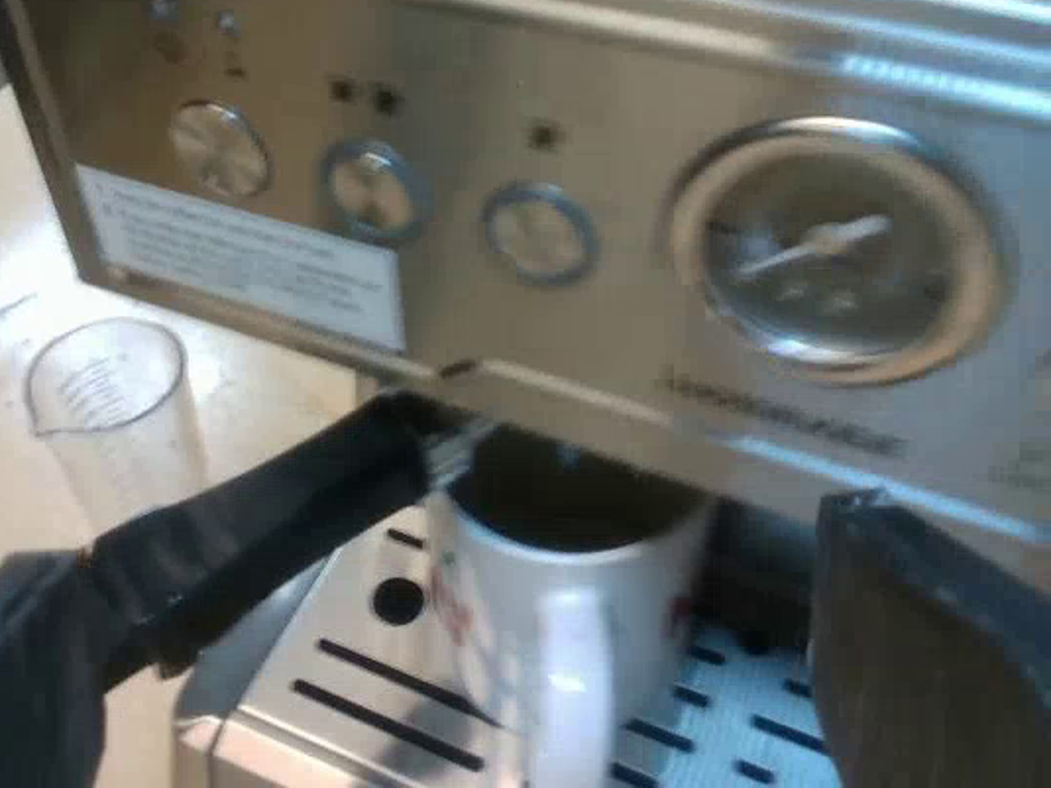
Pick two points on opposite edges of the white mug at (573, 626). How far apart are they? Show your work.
Physical size ≈ 7.3 cm
Endpoints: (430, 588), (675, 653)
Apparent size = √((675 - 430)² + (653 - 588)²) = 253 px
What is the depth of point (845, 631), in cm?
10.3
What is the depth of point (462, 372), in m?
0.222
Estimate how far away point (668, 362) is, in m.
0.198
